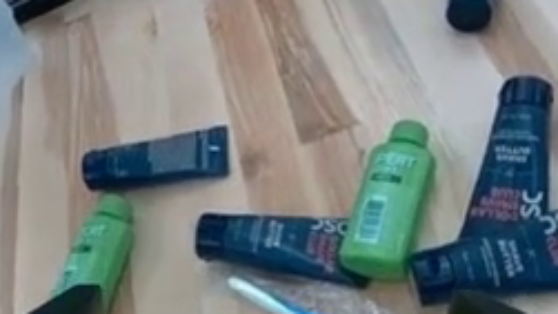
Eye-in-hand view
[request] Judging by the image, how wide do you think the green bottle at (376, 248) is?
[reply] 3.7 cm.
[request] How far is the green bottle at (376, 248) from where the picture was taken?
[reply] 38.8 cm.
